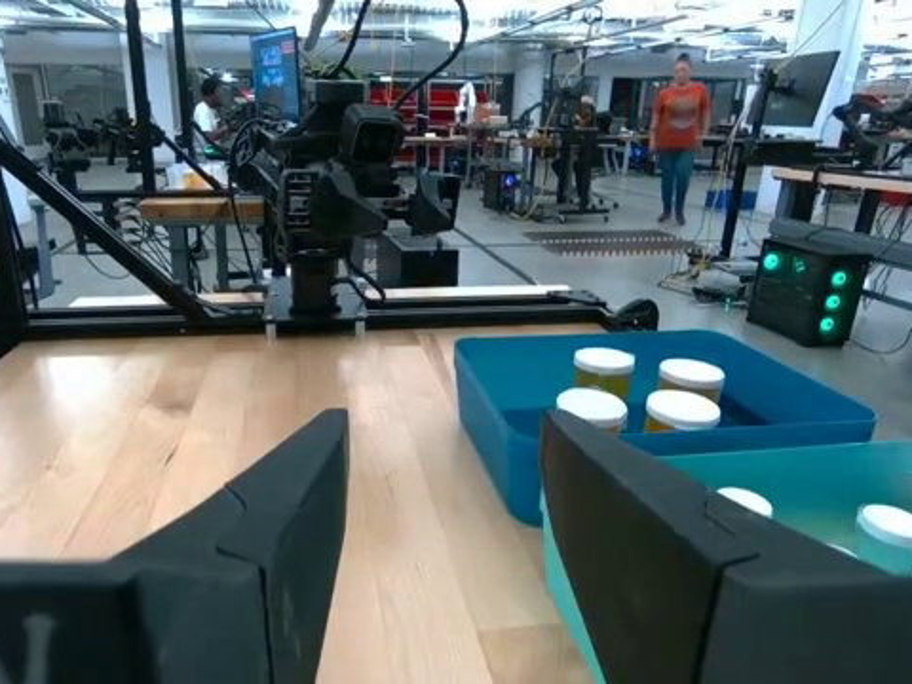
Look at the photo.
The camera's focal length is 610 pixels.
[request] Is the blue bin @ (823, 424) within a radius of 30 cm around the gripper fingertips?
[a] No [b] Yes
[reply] [a] No
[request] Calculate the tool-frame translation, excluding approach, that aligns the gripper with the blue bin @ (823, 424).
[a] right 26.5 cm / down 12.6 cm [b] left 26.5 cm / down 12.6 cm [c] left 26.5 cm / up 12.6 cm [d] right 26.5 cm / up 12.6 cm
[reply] [a] right 26.5 cm / down 12.6 cm
